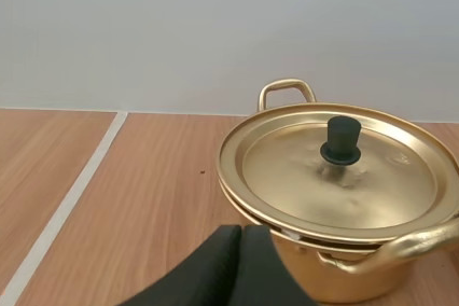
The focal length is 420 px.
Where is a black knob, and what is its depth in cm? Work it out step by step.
Position in the image: (339, 151)
Edges: (340, 115), (340, 165)
Apparent size = 165 - 115 = 50 px
Physical size ≈ 3.4 cm
Distance from the camera = focal length * physical size / apparent size = 420 * 3.4 / 50 = 28.6 cm
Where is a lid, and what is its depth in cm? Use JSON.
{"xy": [339, 172], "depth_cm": 27.5}
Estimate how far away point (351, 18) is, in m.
0.445
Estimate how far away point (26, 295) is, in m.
0.267
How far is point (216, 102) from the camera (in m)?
0.491
